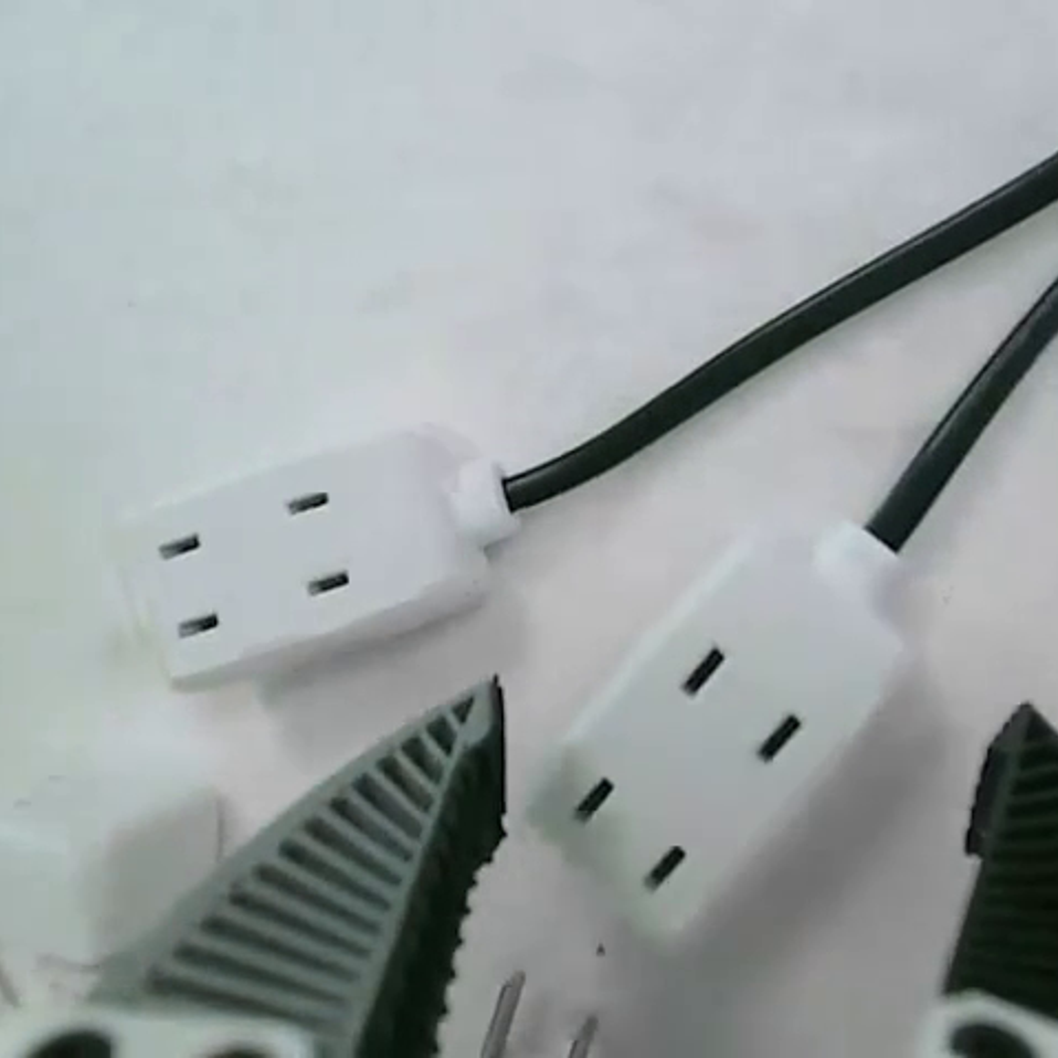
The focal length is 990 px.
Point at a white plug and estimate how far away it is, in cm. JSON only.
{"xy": [336, 548], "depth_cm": 14.7}
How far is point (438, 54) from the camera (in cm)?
16.1
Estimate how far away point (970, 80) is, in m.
0.13
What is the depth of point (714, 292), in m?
0.14
